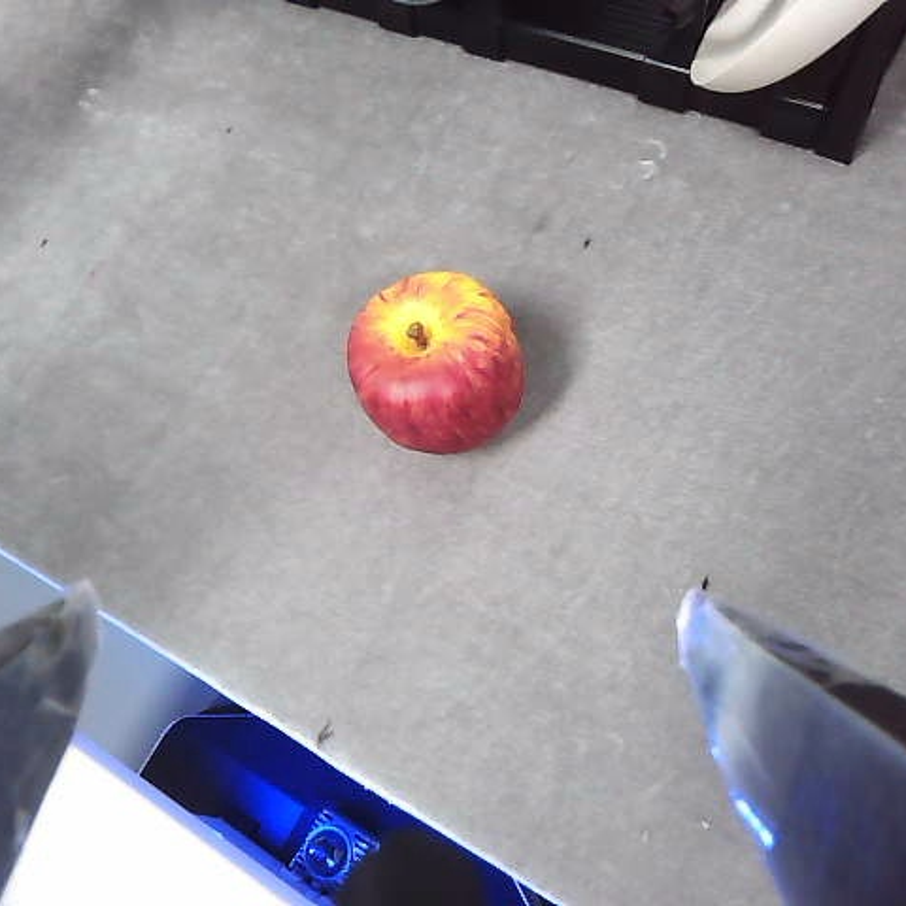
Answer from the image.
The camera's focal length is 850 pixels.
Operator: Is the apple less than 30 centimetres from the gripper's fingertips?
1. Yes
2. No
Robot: 1
